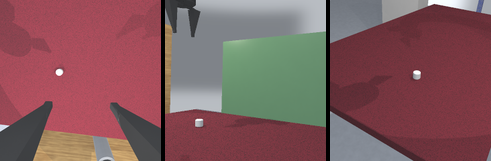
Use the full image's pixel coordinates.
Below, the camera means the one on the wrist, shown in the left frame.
[request] Could you estimate how far the point at [52, 135] is from the camera? Round it. Write numbers in words.
[reply] seventy-one centimetres
[request] Distance of the point at [72, 64] from the lens? Round it. Write numbers in words.
[reply] forty centimetres
[request] Please tell me the depth of the cylinder at [59, 72] as seen from the camera. Round it. Write numbers in words.
[reply] thirty-eight centimetres
[request] Are the camera and the point at [54, 125] separated by more than 88 centimetres? Write 1 for yes and 0 for no.
[reply] 0
[request] Estimate the distance from the camera to the point at [149, 18]. Round it. Write numbers in words.
[reply] thirty-seven centimetres
